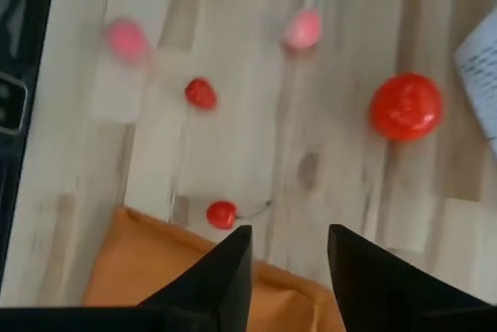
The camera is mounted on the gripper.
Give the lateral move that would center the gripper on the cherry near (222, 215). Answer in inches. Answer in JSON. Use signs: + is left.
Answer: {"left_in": 1.7}
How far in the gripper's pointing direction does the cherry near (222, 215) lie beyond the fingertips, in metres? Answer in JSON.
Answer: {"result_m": 0.142}
